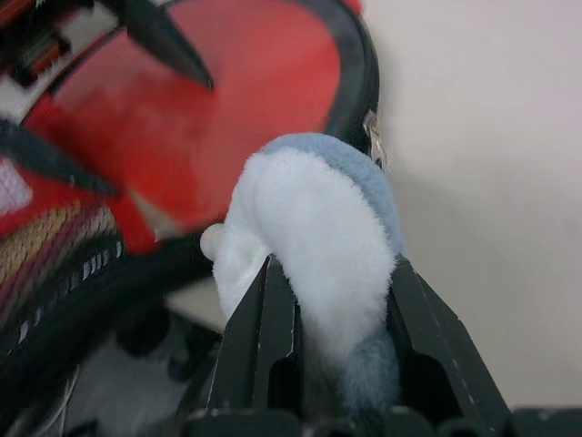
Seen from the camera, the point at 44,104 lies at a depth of 21.9 centimetres.
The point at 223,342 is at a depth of 6.4 centimetres.
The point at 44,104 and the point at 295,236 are 22.4 centimetres apart.
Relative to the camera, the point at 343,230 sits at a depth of 6.9 centimetres.
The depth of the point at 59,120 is 20.9 centimetres.
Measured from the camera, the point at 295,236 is 7.2 centimetres away.
